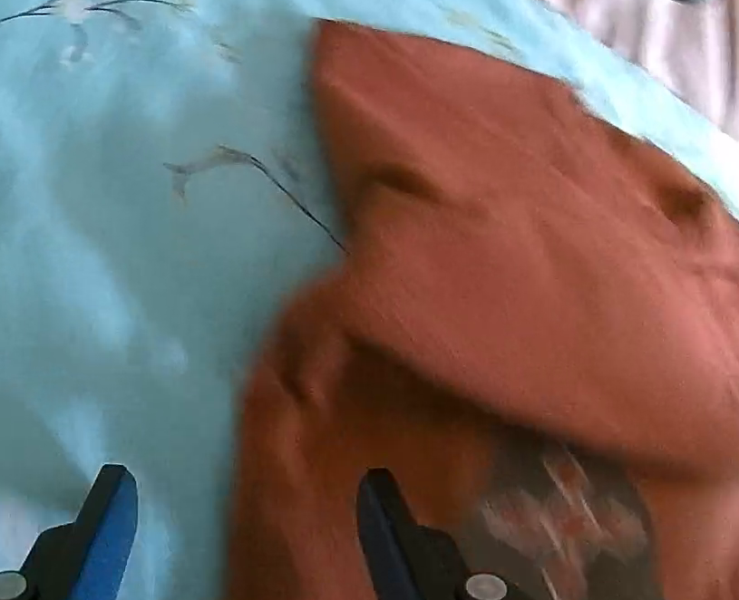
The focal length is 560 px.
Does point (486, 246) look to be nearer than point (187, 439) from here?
No

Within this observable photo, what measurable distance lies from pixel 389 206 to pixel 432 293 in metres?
0.032

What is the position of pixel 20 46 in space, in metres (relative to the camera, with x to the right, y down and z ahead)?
(-0.145, -0.116, 0.192)

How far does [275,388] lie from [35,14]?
210 millimetres

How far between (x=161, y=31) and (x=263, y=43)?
0.051 m

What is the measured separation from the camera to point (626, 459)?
192 mm

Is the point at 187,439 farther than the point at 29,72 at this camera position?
No

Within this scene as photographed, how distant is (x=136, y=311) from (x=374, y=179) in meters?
0.094

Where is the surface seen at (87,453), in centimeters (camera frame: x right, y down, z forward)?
(-7.1, 3.9, 12.5)

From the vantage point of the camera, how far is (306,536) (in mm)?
132

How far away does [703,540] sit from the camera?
0.196m

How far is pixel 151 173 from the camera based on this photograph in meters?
0.187

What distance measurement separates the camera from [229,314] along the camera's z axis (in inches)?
6.69

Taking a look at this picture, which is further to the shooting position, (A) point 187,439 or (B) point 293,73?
(B) point 293,73

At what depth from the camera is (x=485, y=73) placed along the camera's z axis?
1.013 ft

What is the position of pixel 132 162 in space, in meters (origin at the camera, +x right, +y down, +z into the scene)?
(-0.084, -0.051, 0.186)

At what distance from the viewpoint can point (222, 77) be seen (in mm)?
231

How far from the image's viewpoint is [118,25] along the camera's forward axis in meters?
0.221

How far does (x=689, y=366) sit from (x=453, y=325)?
0.157m

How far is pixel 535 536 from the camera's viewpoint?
0.158 metres

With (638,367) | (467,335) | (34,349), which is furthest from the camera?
(638,367)

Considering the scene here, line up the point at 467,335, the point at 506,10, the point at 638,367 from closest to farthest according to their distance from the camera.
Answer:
the point at 467,335 → the point at 638,367 → the point at 506,10

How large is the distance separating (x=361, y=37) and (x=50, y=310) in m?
0.214
